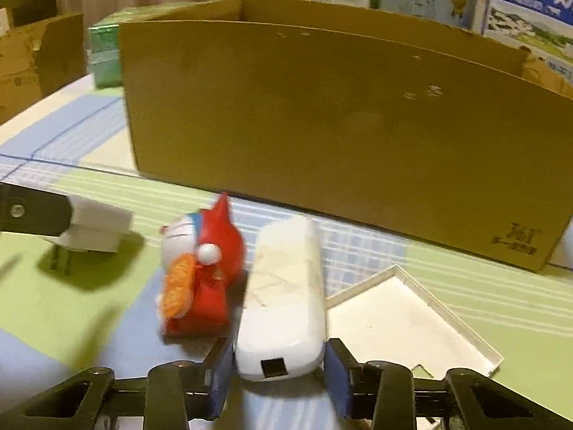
between the cardboard box at (431, 131) and the long white remote control at (281, 336), the smaller one irl is the long white remote control.
Relative to the long white remote control at (281, 336), the cardboard box at (431, 131) is on the right in the image.
Sliding the cardboard box at (431, 131) over to the long white remote control at (281, 336) would move it in the image in this vertical direction: down.
